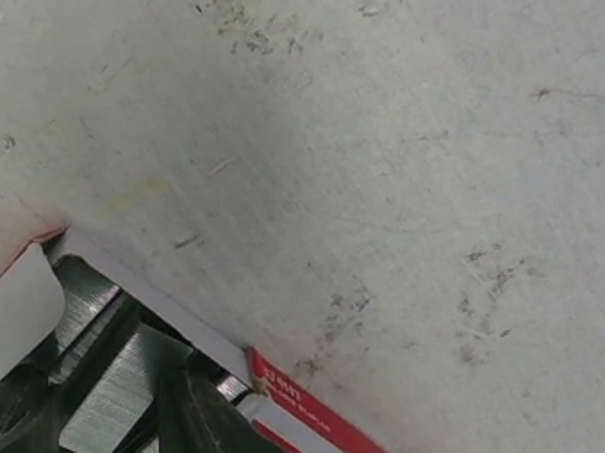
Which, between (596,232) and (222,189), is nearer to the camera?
(222,189)

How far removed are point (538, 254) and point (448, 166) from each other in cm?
2.9

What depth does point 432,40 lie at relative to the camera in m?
0.142

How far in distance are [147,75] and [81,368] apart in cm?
5.5

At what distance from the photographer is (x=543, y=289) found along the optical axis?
0.172m

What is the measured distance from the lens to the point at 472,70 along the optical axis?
146 millimetres

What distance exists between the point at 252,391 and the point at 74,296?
0.041 m

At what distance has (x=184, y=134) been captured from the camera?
5.45 inches

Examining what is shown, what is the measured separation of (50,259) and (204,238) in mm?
30

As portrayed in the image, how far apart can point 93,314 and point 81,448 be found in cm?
3.2

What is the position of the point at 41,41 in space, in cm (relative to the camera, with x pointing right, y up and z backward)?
(-4.3, 3.1, -12.5)

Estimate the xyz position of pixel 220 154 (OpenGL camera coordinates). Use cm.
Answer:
(-1.5, 1.3, -14.2)

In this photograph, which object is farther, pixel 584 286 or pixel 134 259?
pixel 584 286

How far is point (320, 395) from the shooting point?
0.172m

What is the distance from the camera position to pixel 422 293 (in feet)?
0.544

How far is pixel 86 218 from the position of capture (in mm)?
141

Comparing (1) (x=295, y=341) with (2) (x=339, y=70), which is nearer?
(2) (x=339, y=70)

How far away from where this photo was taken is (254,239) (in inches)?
5.96

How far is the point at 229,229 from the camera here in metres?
0.149

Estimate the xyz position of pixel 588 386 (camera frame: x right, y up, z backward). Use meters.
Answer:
(0.061, -0.036, -0.187)

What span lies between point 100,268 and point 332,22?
5.7 centimetres
